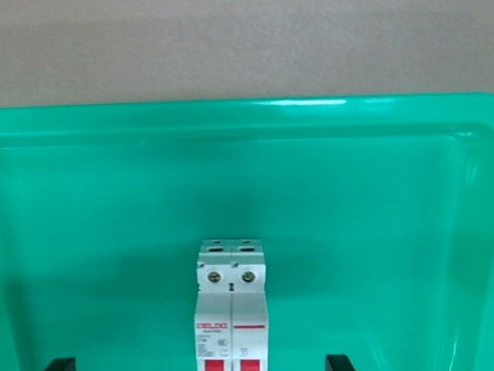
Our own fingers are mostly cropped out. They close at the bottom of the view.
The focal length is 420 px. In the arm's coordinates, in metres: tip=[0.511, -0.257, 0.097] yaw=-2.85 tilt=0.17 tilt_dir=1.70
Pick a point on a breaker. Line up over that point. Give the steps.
Breaker: at (232, 309)
Where the gripper would land: (208, 305)
Offset right in the picture ~ 0.012 m
Offset up in the picture ~ -0.002 m
Picture right, in the arm's axes = (cos(yaw), sin(yaw)) = (cos(-2.85), sin(-2.85)) = (-0.958, -0.287)
Picture up, in the arm's axes = (-sin(yaw), cos(yaw)) = (0.287, -0.958)
Move = offset right * picture right + offset up * picture up = 0.012 * (-0.958, -0.287) + (-0.002) * (0.287, -0.958) = (-0.012, -0.002) m
New position = tip + move = (0.511, -0.257) + (-0.012, -0.002) = (0.499, -0.259) m
Distance to move = sqrt((-0.012)**2 + (-0.002)**2) = 0.012 m
Lined up already (within 0.02 m)? 0.012 < 0.02, so yes
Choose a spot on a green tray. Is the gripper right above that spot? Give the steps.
Green tray: at (65, 218)
Where the gripper would land: (208, 305)
Offset right in the picture ~ -0.090 m
Offset up in the picture ~ 0.027 m
Picture right, in the arm's axes = (cos(yaw), sin(yaw)) = (cos(-2.85), sin(-2.85)) = (-0.958, -0.287)
Picture up, in the arm's axes = (-sin(yaw), cos(yaw)) = (0.287, -0.958)
Move = offset right * picture right + offset up * picture up = -0.090 * (-0.958, -0.287) + 0.027 * (0.287, -0.958) = (0.094, 0.000) m
New position = tip + move = (0.511, -0.257) + (0.094, 0.000) = (0.605, -0.257) m
Distance to move = sqrt(0.094**2 + 0.000**2) = 0.094 m
Lined up (within 0.02 m)? 0.094 >= 0.02, so no
